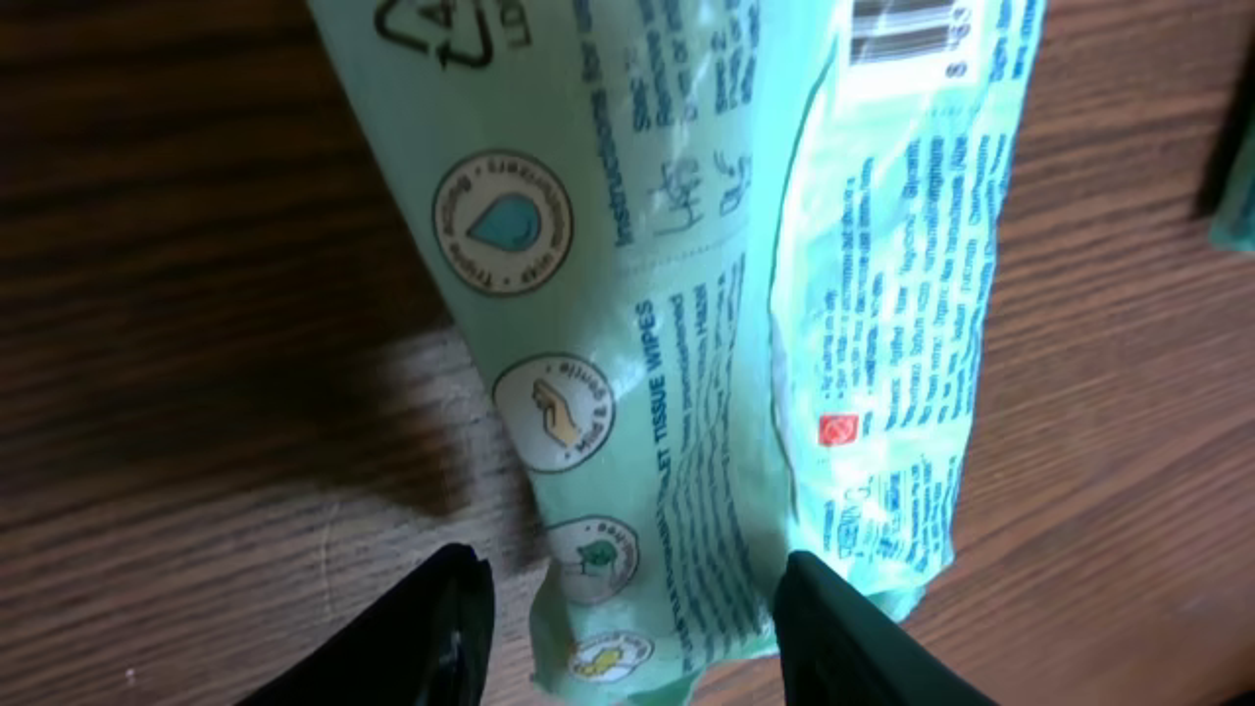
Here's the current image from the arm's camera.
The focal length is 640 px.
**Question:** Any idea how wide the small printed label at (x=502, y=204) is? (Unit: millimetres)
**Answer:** 13

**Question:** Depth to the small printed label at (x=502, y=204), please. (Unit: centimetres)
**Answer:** 5.8

